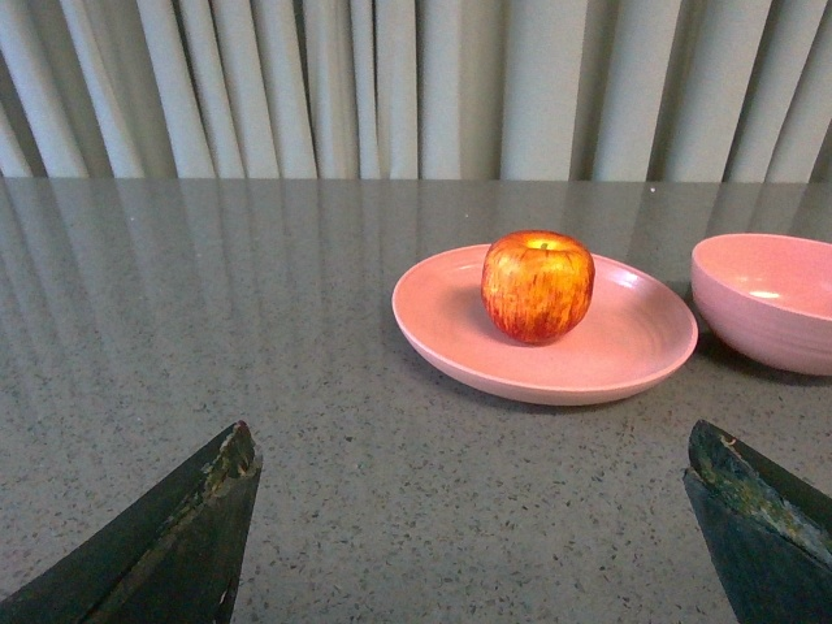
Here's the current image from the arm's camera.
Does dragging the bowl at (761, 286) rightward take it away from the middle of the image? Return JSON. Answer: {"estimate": "yes"}
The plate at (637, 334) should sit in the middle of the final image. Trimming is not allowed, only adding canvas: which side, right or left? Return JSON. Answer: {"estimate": "right"}
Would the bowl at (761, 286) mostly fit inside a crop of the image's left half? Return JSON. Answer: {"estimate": "no"}
